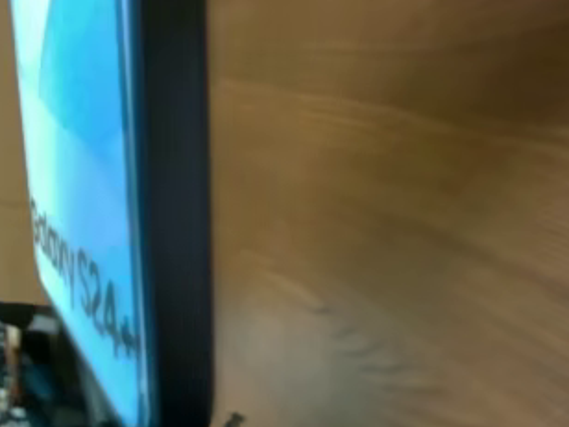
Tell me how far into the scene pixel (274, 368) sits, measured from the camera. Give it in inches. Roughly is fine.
22 in
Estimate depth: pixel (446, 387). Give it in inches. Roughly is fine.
15 in
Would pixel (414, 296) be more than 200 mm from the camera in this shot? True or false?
true
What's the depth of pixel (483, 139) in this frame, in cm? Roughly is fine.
39 cm
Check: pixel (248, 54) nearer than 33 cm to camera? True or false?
false
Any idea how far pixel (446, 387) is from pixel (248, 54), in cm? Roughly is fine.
45 cm
